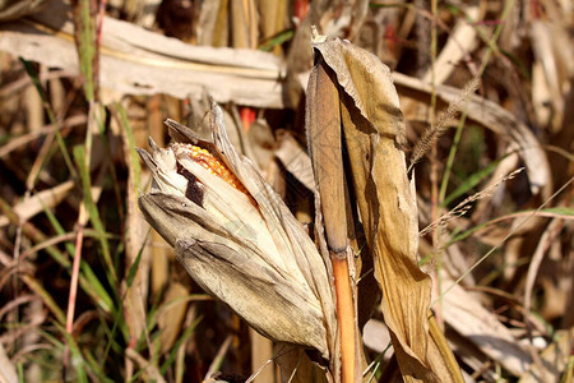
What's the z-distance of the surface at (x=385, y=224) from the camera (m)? Approximately 0.788 m
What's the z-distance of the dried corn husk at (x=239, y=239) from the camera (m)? Approximately 0.750 m
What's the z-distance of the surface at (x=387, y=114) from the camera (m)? Approximately 0.768 m
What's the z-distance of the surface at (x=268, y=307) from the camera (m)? Approximately 0.752 m
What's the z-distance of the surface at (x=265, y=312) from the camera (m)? Approximately 0.752 m
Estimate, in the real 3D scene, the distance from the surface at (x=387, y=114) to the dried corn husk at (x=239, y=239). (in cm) Approximately 14.9 cm
